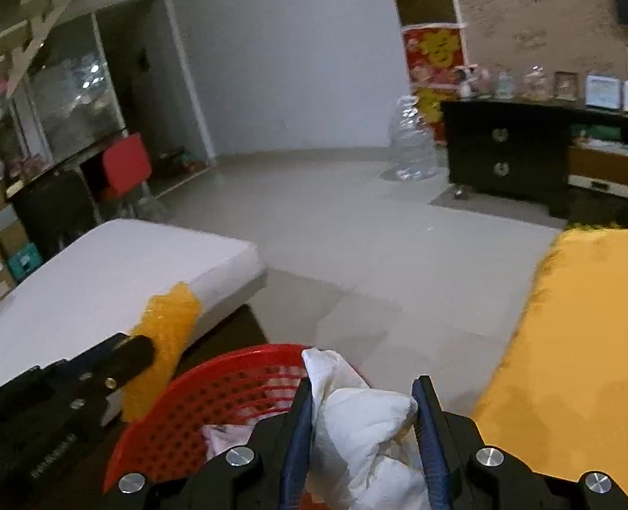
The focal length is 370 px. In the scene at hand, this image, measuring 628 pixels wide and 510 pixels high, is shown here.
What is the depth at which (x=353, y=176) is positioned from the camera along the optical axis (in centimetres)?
208.4

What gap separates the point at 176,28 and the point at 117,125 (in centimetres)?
112.7

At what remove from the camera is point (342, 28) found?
1.893 m

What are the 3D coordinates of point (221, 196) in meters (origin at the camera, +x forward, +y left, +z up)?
(2.521, 0.656, 0.417)

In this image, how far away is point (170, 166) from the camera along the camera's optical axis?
12.984 ft

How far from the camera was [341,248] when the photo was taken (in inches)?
54.52

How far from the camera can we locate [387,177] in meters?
1.920

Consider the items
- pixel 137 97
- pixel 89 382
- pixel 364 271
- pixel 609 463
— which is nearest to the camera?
pixel 89 382

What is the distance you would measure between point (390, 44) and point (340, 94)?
51.4 centimetres

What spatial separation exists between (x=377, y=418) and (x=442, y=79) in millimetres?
1916

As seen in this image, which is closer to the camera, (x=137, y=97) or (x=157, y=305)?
(x=157, y=305)

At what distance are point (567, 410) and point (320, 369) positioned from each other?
0.230 m

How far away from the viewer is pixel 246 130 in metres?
3.064

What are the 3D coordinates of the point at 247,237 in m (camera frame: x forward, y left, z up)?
(1.739, 0.317, 0.086)

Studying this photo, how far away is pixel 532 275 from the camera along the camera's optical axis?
94.1 cm

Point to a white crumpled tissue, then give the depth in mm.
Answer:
(374, 462), 81 mm

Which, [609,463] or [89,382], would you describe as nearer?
[89,382]

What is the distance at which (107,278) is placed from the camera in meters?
0.606
